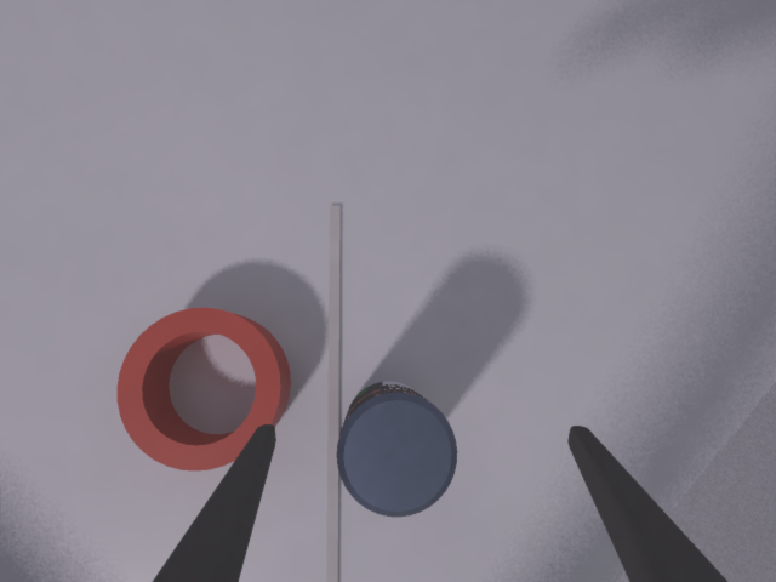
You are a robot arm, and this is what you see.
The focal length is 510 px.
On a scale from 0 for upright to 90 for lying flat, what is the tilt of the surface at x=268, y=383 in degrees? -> 90
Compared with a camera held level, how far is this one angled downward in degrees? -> 83
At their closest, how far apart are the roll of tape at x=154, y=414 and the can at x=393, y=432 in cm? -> 5
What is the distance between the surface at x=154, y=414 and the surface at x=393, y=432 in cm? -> 18
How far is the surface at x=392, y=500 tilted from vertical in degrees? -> 90
